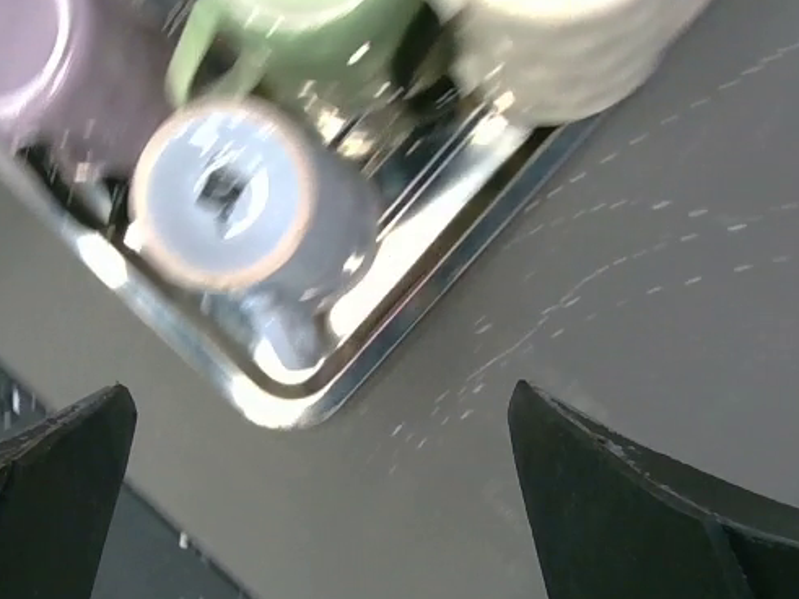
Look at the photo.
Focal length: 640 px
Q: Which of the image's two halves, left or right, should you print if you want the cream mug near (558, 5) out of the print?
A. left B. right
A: A
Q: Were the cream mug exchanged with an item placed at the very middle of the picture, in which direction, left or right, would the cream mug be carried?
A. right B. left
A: B
